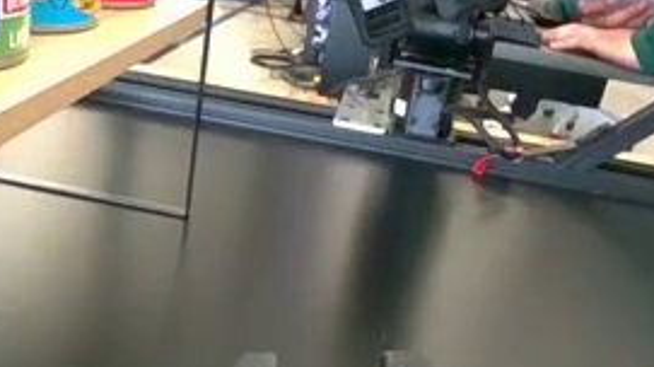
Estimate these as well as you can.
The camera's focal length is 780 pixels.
> Estimate the camera's range to the spot at (177,237). Answer in a sentence.
The spot at (177,237) appears at a camera distance of 53.8 centimetres.
> Guess how far the spot at (488,187) is from the lens. Answer in a sentence.
The depth of the spot at (488,187) is 75.0 centimetres.
> How far back from the lens is the spot at (438,346)? Answer in a sentence.
The estimated depth of the spot at (438,346) from the camera is 46.2 centimetres.
> Guess how far the spot at (539,199) is from the lens. Answer in a sentence.
From the viewpoint of this photo, the spot at (539,199) is 74.3 centimetres away.
